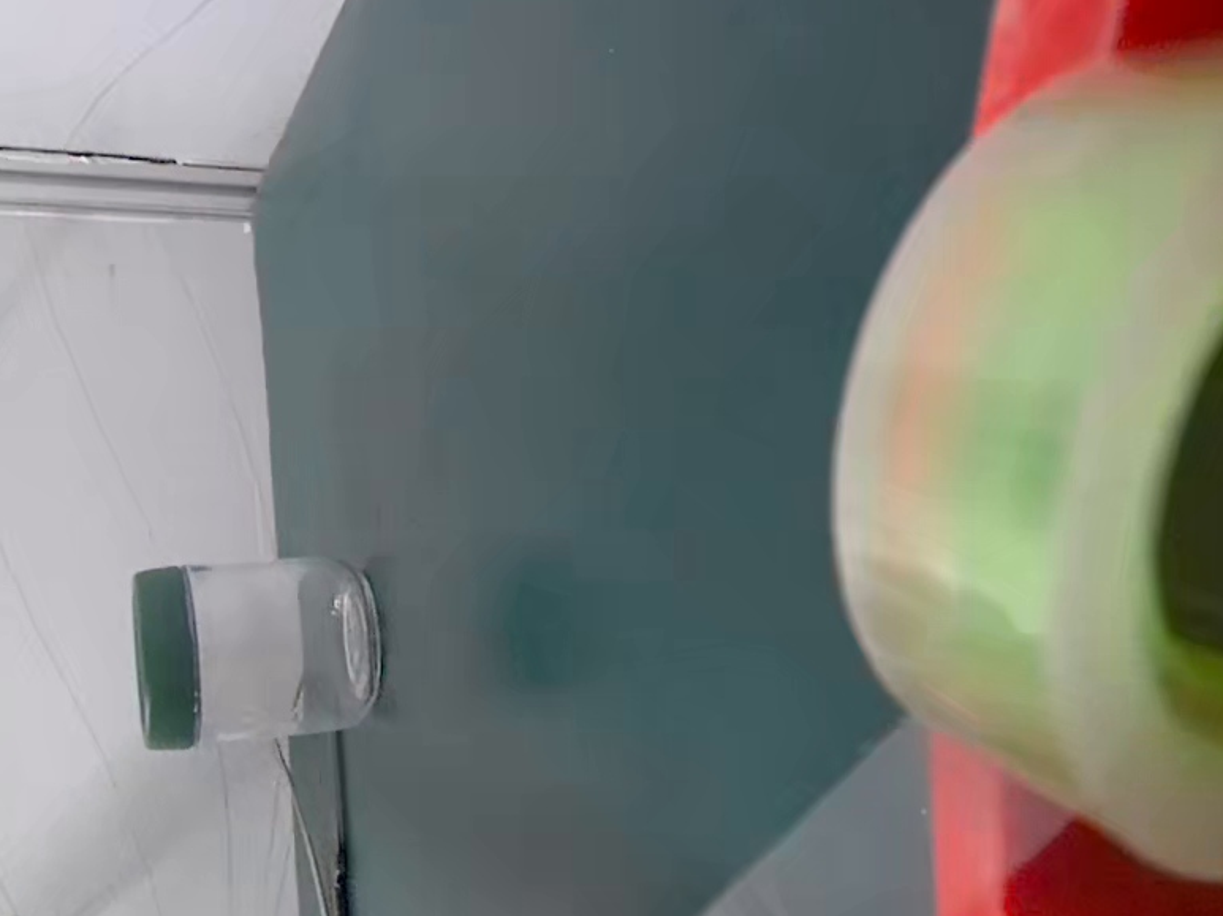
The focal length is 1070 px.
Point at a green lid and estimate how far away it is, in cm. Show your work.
Position in the image: (160, 589)
Edge pixels: (162, 567), (172, 748)
Size in the image = √((172 − 162)² + (748 − 567)²) = 181 px
Actual size ≈ 8.1 cm
Distance = focal length × actual size / size in the image = 1070 × 8.1 / 181 = 47.9 cm
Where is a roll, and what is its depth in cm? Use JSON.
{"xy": [1120, 212], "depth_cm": 5.9}
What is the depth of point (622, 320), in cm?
28.0
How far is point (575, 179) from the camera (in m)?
0.303
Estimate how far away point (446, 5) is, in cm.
39.0
